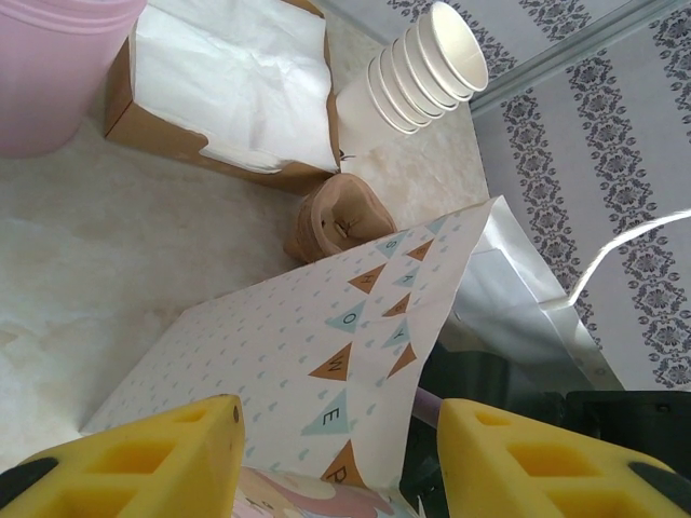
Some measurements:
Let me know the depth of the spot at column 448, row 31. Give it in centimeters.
40 centimeters
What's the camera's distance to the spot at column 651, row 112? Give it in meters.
0.70 meters
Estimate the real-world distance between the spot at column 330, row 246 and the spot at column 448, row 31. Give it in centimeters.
23 centimeters
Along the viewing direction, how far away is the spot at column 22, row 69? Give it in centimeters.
21 centimeters
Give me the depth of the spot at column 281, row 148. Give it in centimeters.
39 centimeters
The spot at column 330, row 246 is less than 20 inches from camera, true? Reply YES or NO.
YES
